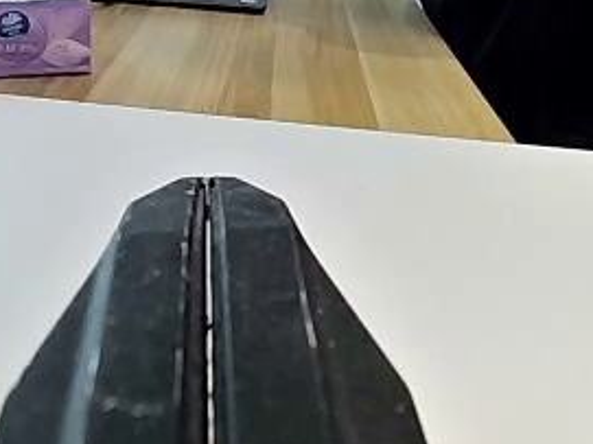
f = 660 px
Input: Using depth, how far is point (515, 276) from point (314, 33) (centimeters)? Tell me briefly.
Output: That's roughly 43.9 cm.
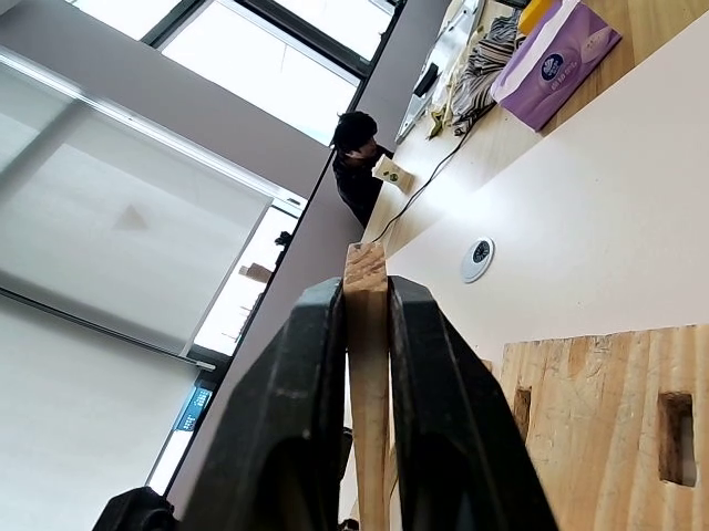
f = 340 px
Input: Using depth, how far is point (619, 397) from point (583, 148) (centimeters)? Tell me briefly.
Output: That's roughly 24.1 cm.
